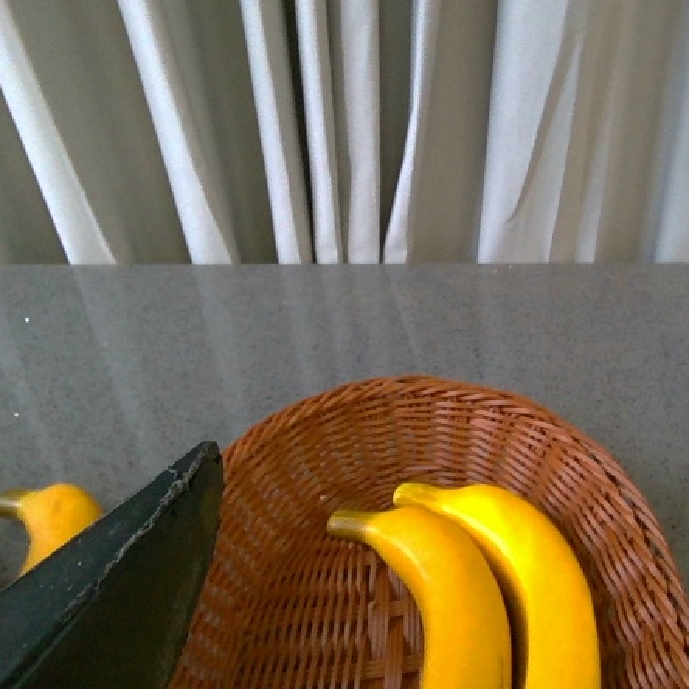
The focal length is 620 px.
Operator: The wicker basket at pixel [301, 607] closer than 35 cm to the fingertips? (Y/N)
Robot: Y.
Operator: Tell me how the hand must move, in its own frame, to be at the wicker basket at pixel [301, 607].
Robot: Left 7.5 cm / down 21.9 cm / forward 12.8 cm.
